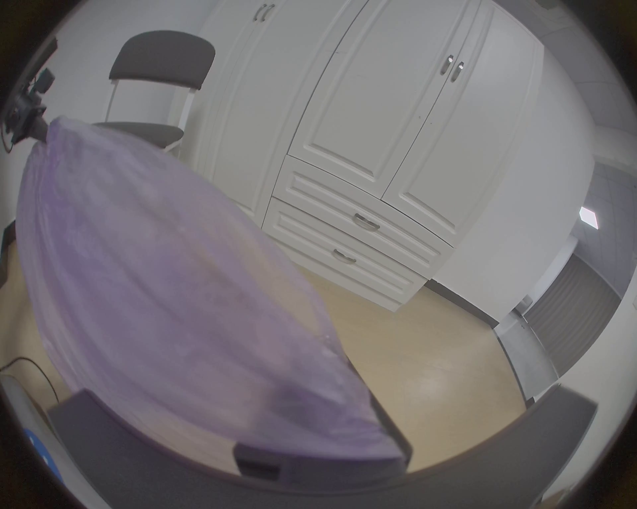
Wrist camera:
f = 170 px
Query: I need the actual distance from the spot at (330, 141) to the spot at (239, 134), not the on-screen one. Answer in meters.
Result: 0.392 m
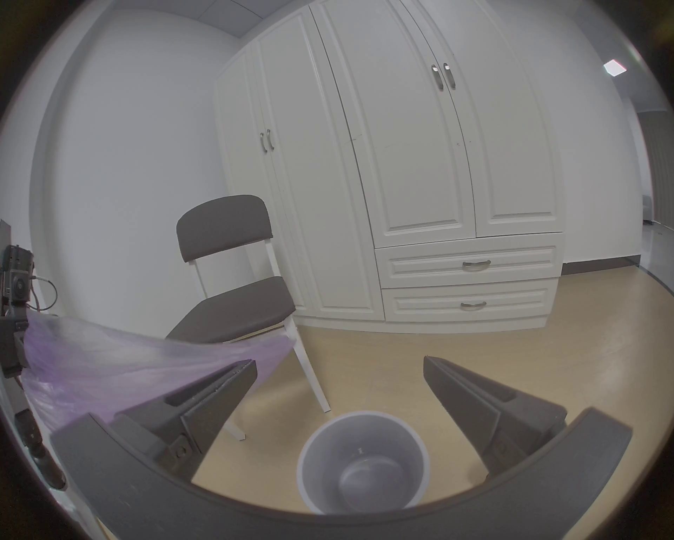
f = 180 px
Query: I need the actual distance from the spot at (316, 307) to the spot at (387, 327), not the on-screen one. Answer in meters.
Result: 0.401 m
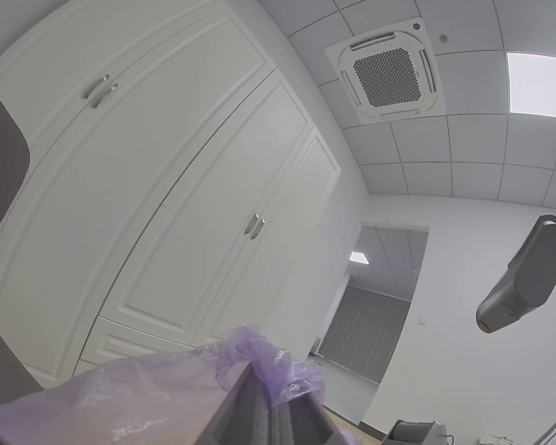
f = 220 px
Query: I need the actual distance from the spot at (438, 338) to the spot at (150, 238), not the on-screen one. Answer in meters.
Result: 2.484 m
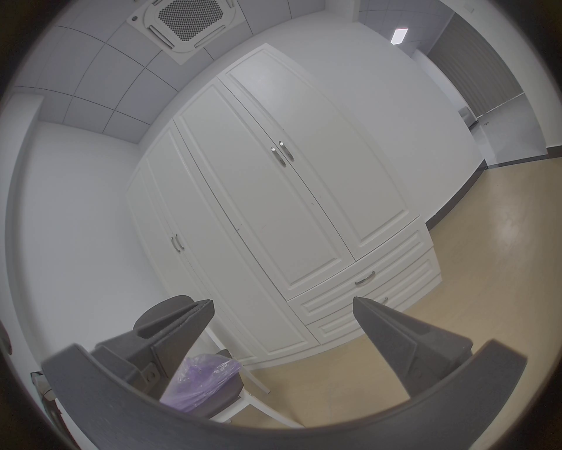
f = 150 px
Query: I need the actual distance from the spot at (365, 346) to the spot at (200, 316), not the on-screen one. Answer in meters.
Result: 0.940 m
